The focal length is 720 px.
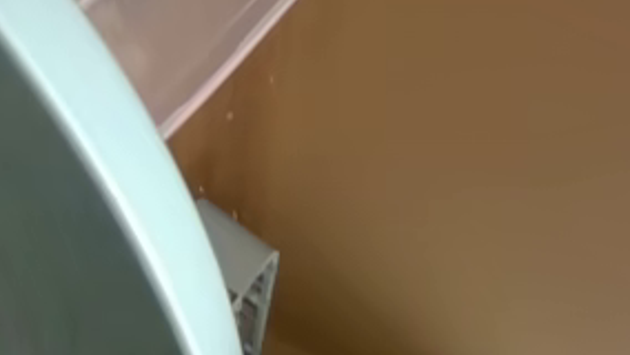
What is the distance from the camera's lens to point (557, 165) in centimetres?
67.5

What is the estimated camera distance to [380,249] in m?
0.942

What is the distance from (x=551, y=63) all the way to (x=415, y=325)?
527mm

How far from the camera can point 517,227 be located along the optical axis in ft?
2.509

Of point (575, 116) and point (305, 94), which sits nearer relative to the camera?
point (575, 116)

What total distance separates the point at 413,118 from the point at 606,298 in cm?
27.5

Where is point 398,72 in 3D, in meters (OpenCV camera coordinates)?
(0.077, -0.100, 0.697)

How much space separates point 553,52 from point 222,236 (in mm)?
355

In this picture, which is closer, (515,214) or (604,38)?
(604,38)

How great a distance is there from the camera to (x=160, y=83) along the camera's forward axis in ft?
1.112

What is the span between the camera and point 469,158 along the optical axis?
0.729 metres

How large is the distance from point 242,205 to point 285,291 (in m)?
0.310

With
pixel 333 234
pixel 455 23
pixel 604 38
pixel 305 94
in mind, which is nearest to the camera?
pixel 604 38

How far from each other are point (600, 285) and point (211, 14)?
55.6 cm

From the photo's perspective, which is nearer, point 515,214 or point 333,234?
point 515,214

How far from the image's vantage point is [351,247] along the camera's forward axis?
38.38 inches

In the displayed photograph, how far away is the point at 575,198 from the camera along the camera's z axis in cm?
69.2

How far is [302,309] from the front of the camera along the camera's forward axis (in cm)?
120.3

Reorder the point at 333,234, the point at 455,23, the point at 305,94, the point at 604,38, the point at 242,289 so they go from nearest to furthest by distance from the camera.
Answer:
the point at 604,38 < the point at 455,23 < the point at 242,289 < the point at 305,94 < the point at 333,234

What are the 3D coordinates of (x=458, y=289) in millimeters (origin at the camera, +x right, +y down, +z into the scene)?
(174, 138, 910)

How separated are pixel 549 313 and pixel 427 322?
20.1 centimetres

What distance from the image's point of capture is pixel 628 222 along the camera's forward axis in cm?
67.5

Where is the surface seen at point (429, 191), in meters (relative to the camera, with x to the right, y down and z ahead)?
(0.123, 0.016, 0.803)
